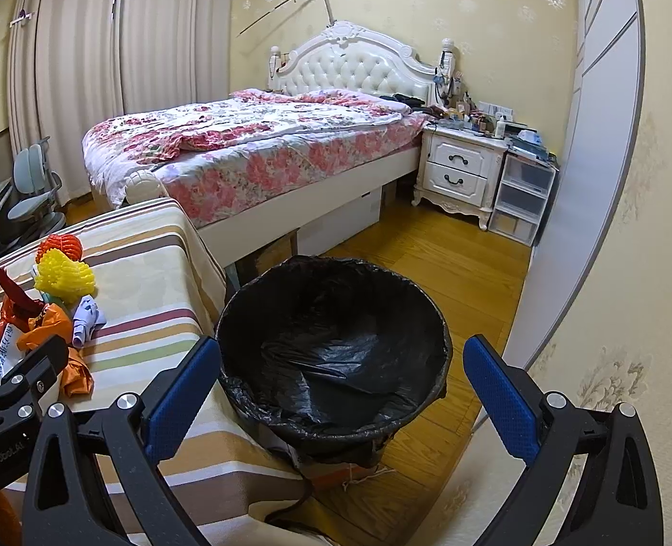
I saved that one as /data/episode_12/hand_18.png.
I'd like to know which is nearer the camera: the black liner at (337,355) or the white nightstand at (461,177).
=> the black liner
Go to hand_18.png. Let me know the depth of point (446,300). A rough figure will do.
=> 1171 mm
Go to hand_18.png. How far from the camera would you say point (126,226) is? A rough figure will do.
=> 368 mm
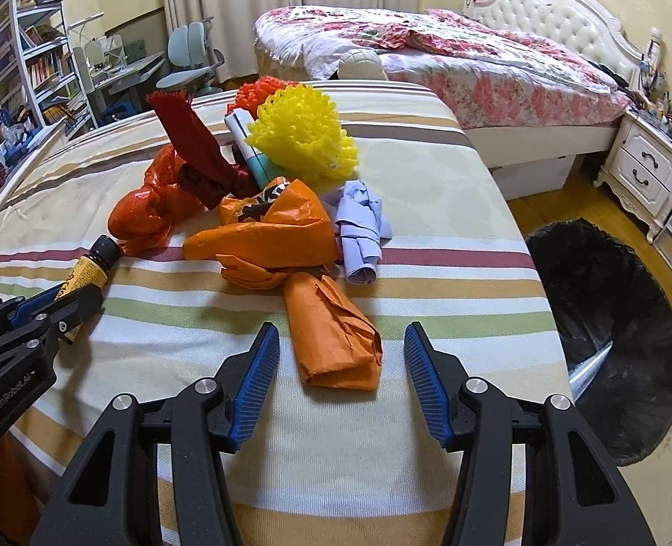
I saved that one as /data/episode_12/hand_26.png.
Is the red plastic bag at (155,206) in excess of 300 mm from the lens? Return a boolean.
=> false
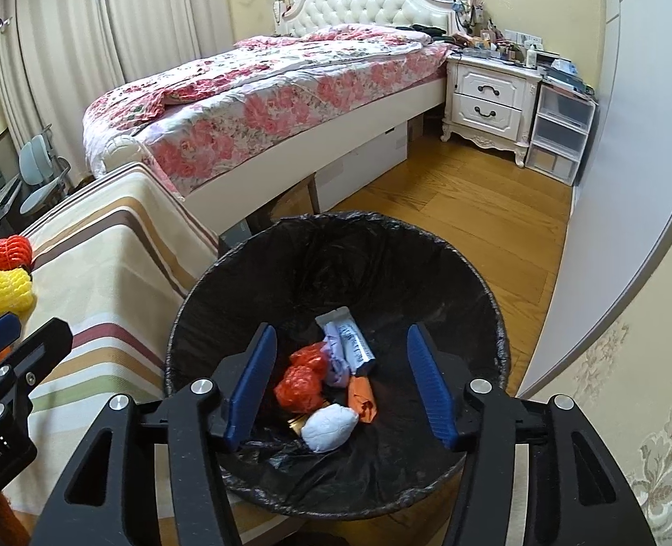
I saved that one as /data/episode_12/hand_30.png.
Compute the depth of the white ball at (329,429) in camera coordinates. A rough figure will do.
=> 243 mm
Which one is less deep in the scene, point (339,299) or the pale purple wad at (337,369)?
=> the pale purple wad at (337,369)
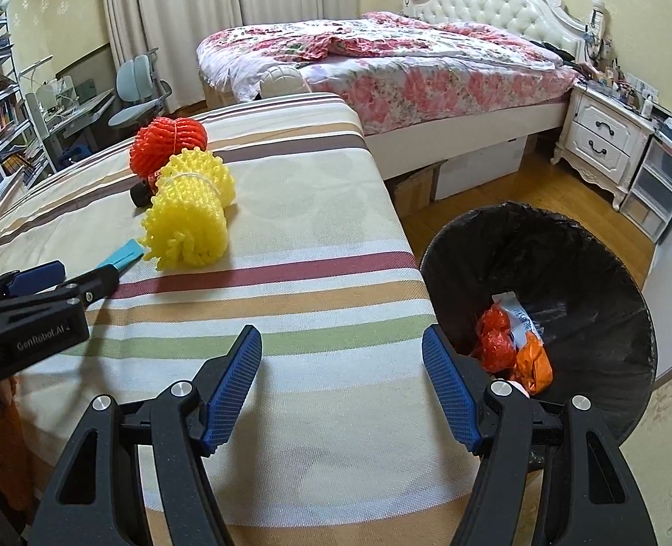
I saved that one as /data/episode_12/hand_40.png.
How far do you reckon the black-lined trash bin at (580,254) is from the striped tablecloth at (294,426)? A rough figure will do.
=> 340 mm
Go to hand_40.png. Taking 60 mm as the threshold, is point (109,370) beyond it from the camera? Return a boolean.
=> true
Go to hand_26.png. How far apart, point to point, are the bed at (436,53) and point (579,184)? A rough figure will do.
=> 1305 mm
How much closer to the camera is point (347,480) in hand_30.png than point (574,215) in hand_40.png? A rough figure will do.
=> 880 mm
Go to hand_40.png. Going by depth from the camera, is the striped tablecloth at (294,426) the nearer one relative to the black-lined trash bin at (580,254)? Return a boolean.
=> true
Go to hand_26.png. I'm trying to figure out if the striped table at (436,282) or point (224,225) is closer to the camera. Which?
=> point (224,225)
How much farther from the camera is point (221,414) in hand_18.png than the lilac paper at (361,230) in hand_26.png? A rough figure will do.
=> 50 mm
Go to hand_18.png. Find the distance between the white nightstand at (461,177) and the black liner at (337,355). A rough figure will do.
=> 1537 mm
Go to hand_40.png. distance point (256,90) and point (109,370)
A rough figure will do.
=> 616 mm
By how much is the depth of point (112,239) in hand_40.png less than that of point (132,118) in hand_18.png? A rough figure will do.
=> 1306 mm
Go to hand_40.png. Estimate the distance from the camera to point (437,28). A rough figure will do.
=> 1314 mm
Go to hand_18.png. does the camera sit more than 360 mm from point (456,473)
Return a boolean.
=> true
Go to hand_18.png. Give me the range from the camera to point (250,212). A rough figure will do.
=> 915 mm
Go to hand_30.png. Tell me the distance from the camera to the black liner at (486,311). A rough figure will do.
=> 207 mm
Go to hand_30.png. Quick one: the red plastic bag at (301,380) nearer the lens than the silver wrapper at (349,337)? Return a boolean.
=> true
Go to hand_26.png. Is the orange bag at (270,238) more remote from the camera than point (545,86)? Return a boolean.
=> false
